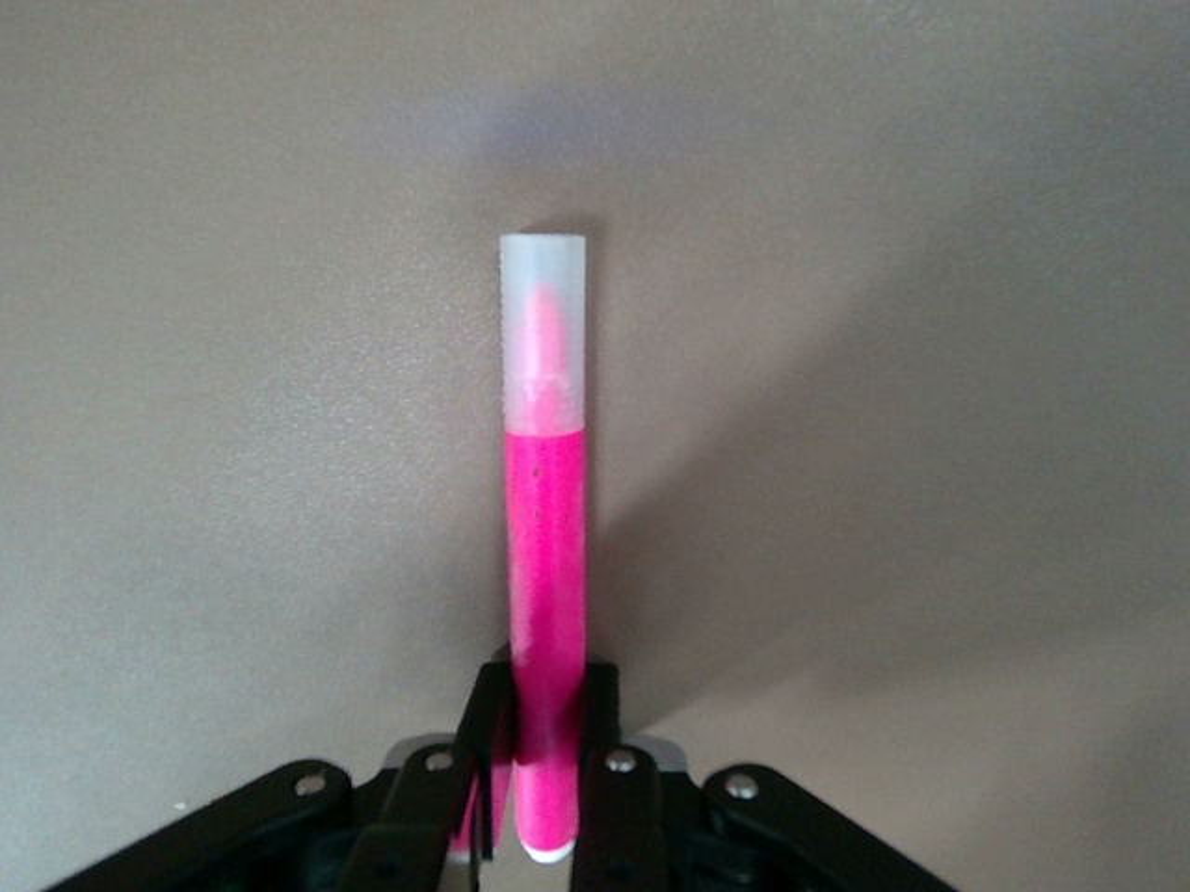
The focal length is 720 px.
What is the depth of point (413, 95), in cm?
12.0
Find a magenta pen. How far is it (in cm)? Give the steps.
Pixel: (543, 268)
Opposite edges: (508, 548), (584, 548)
Apparent size = 584 − 508 = 76 px
Real size ≈ 1.4 cm
Depth = focal length × real size ÷ apparent size = 720 × 1.4 ÷ 76 = 13.3 cm
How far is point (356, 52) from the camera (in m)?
0.119
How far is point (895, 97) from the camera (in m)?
0.114
